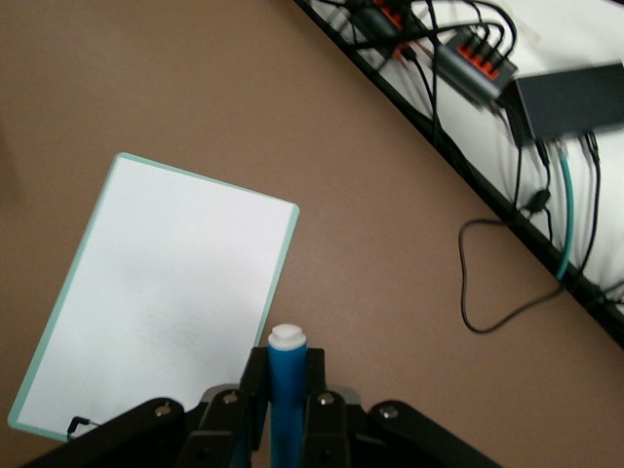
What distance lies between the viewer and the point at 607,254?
459mm

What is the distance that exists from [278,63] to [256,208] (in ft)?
0.624

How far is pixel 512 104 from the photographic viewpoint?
475 millimetres

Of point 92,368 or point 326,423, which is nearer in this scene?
point 326,423

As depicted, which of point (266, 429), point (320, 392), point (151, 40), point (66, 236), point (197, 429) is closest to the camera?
point (197, 429)

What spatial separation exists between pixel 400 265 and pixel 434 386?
0.456 ft

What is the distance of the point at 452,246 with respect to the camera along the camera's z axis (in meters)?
0.449

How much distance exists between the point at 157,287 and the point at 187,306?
4.0 centimetres

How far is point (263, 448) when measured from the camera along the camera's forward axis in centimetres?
39.6

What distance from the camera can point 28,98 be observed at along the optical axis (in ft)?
1.457

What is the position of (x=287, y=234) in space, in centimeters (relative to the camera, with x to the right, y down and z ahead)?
(-3.1, -0.2, 43.5)

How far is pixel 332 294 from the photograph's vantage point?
42.8 centimetres

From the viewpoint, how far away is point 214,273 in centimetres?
42.1

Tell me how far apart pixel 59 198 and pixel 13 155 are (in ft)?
0.250

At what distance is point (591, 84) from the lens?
479 mm

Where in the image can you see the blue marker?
[288,396]

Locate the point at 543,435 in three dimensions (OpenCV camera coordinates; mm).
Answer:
(255, 222, 416)

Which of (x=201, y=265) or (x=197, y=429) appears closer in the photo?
(x=197, y=429)
